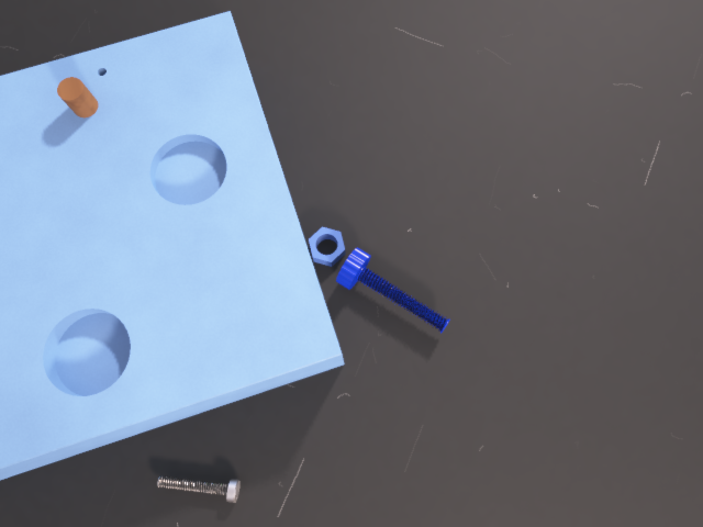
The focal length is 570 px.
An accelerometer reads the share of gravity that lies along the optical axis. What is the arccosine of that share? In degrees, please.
15°.
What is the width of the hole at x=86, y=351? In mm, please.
35 mm.
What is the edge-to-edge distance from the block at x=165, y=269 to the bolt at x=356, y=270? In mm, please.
8 mm.
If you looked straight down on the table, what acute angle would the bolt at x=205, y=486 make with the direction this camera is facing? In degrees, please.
81°.
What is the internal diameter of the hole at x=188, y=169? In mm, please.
33 mm.
